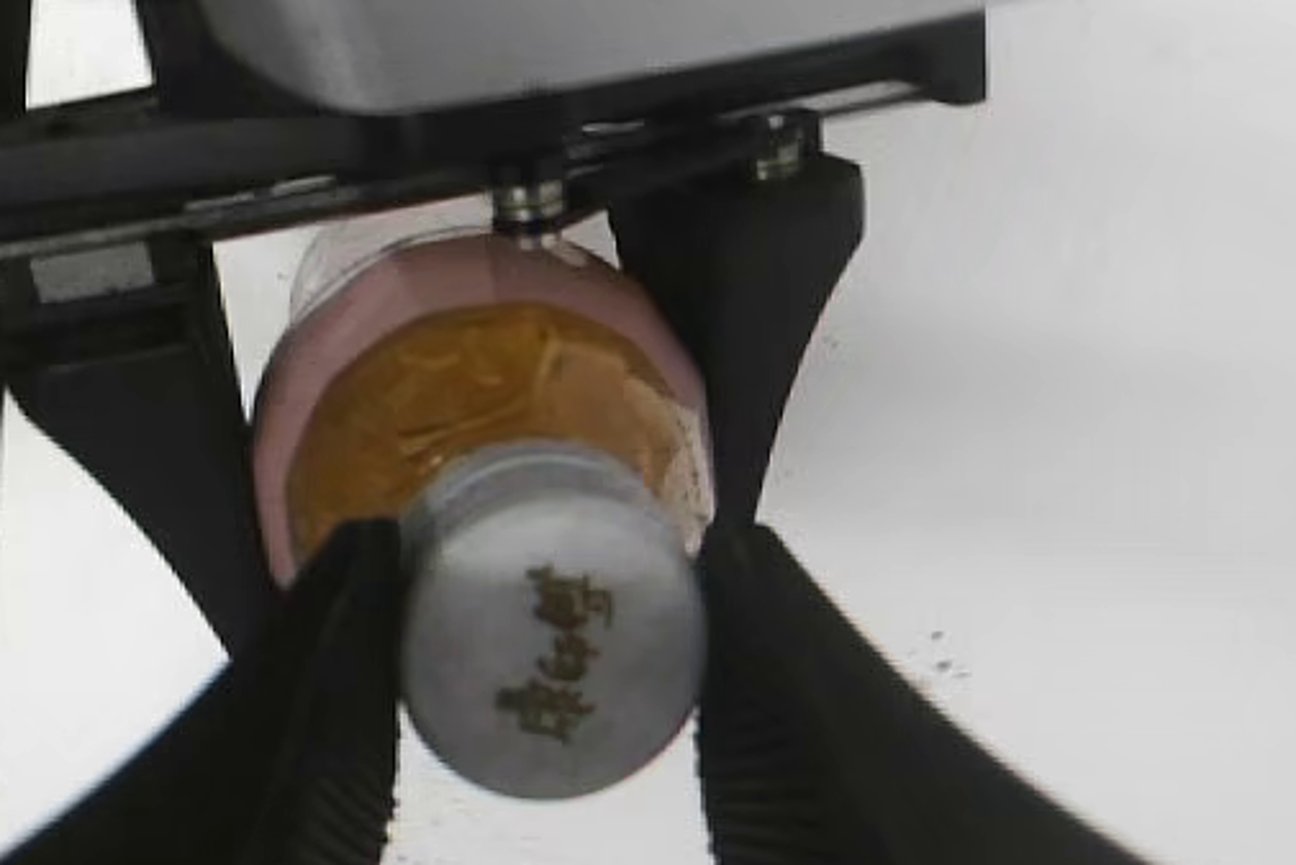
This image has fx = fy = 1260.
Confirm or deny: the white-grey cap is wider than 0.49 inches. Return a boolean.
True
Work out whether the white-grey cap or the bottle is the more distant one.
The bottle, by depth.
